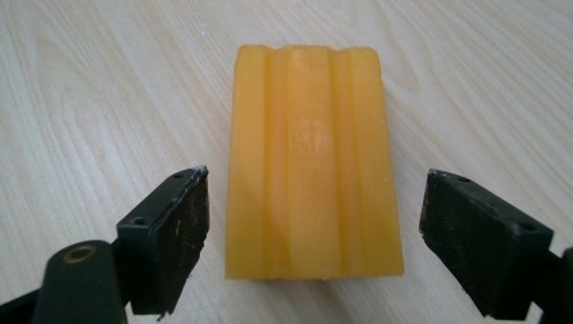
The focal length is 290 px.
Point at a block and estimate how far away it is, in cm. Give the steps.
Position in the image: (311, 162)
Endpoints: (314, 46), (314, 278)
Size in pixels = 278 - 46 = 232 px
Real size ≈ 10.7 cm
Distance from the camera = focal length * real size / size in pixels = 290 * 10.7 / 232 = 13.4 cm
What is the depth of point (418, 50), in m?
0.182
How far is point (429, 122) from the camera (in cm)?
17.0
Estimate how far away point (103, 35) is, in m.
0.176
